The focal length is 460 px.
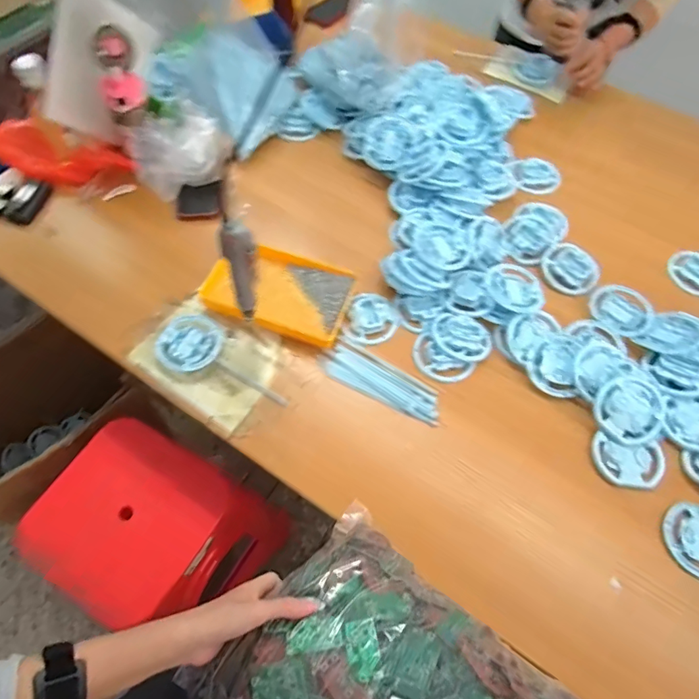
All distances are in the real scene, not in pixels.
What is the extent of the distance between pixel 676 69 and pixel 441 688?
219.0 centimetres

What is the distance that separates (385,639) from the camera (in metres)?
0.403

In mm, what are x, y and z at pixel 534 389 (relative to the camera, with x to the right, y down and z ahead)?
(300, 68, 771)

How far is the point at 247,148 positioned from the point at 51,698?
92.5cm

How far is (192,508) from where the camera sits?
80.9 centimetres

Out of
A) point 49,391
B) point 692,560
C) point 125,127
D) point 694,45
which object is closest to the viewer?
point 692,560

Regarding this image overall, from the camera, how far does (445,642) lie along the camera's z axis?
39.7 centimetres

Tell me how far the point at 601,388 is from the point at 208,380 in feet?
2.038

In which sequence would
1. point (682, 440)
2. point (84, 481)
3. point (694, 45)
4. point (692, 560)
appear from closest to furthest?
1. point (692, 560)
2. point (682, 440)
3. point (84, 481)
4. point (694, 45)

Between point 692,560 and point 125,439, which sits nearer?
point 692,560

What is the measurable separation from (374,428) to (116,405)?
582mm

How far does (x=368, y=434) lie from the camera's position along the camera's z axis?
814 millimetres

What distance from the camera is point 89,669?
0.342 m

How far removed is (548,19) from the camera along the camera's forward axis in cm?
104.6

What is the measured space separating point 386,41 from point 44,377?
3.712 feet

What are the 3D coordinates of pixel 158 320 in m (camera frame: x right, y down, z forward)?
(-0.338, -0.050, 0.805)

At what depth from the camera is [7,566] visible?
1191 millimetres

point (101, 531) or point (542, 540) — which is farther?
point (101, 531)

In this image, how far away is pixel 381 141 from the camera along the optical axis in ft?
3.138

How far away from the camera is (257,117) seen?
3.268ft

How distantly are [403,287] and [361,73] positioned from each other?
500 mm

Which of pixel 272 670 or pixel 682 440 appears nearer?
pixel 272 670

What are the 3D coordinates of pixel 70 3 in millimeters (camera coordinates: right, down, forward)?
(-465, -571, 781)
